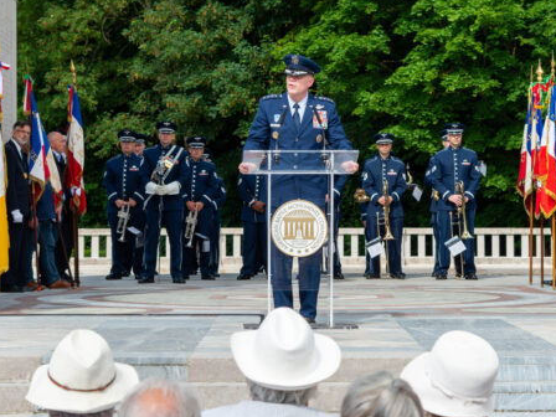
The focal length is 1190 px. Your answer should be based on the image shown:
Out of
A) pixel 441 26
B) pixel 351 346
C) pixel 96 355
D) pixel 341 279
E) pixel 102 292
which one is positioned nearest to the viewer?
pixel 96 355

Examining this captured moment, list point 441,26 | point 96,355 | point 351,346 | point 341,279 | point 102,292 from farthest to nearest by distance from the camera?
point 441,26 > point 341,279 > point 102,292 > point 351,346 > point 96,355

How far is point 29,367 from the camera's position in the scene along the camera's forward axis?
752 cm

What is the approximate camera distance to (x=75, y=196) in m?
16.7

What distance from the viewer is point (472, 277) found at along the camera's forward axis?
19790 mm

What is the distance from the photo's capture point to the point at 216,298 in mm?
14265

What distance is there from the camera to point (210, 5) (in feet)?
99.9

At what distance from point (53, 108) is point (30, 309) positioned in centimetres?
2019

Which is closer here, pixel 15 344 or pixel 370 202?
pixel 15 344

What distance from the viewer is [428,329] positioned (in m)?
9.58

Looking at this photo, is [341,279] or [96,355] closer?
[96,355]

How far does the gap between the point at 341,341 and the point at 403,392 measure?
5.56 meters

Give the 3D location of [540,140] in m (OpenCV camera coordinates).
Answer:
(3.67, -0.95, 16.62)

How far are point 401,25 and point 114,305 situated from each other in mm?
16913

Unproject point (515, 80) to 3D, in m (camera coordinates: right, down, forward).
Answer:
(5.55, -3.00, 27.69)

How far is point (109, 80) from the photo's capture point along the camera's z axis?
3286 centimetres

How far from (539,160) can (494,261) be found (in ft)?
28.0

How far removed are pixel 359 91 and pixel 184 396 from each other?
25994mm

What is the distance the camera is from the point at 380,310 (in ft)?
39.5

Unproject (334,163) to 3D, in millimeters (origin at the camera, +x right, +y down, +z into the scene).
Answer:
(433, -347, 9150)

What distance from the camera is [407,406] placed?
3079mm

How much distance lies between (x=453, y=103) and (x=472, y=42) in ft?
5.57

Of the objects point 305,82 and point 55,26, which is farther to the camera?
point 55,26
